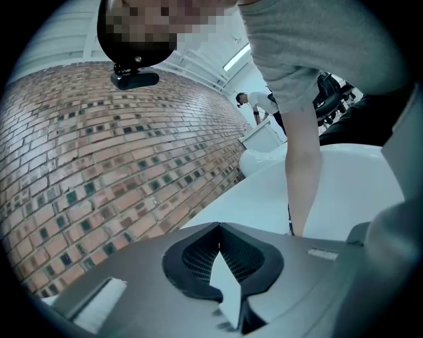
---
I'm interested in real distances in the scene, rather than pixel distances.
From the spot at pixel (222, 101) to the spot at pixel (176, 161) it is 2211 mm.
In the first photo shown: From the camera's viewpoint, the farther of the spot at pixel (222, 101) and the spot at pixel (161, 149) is the spot at pixel (222, 101).
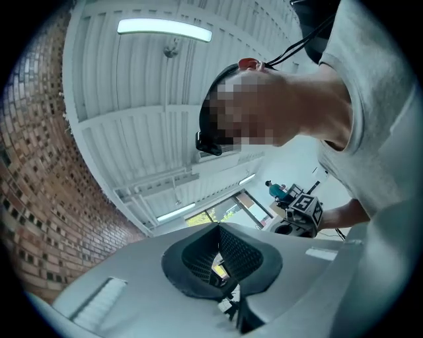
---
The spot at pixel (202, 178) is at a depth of 2598 mm.
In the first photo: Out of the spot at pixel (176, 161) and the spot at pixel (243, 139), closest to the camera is the spot at pixel (176, 161).
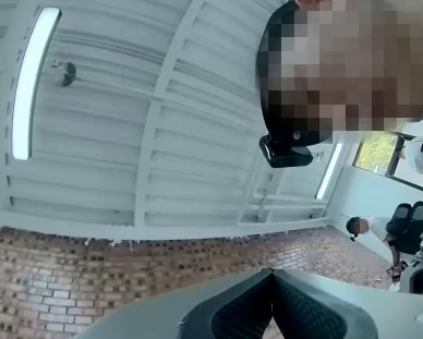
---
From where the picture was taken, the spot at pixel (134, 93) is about 1495 mm away.
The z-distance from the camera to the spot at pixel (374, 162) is 2148 mm.
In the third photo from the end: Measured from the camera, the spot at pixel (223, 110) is 1683 mm away.
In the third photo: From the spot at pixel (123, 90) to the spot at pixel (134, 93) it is 104 mm.
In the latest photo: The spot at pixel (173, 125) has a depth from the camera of 1719 mm.
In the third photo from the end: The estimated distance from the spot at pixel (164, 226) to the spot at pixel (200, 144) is 621 mm.
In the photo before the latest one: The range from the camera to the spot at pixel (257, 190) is 4573 mm.
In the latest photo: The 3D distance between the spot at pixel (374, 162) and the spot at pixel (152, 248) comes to 3806 mm.
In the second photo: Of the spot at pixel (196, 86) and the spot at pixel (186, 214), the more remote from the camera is the spot at pixel (186, 214).
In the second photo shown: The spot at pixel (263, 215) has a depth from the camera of 3759 mm.
